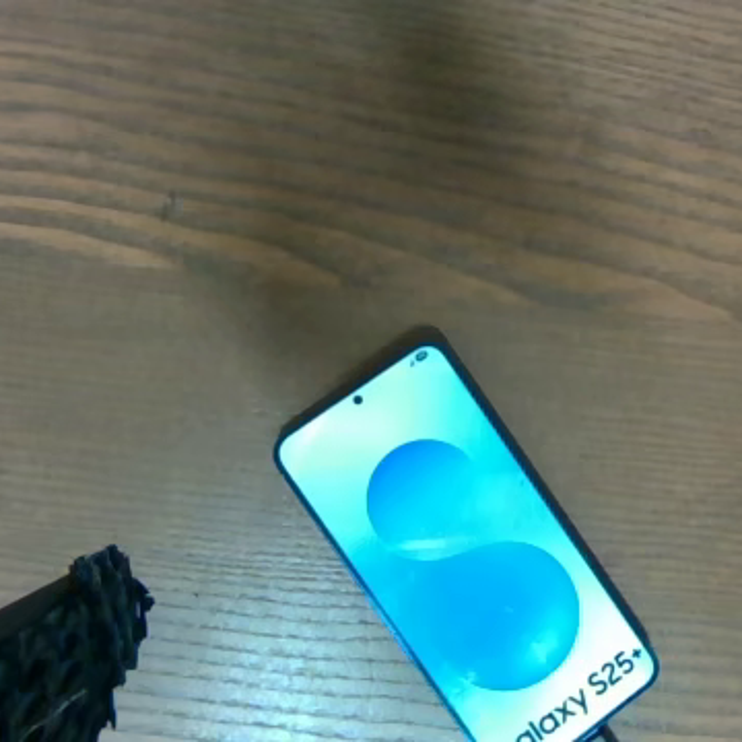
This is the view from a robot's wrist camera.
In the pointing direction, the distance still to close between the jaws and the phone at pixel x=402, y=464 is 0.13 m.
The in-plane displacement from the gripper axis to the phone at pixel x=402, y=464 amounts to 0.02 m to the left and 0.07 m down.
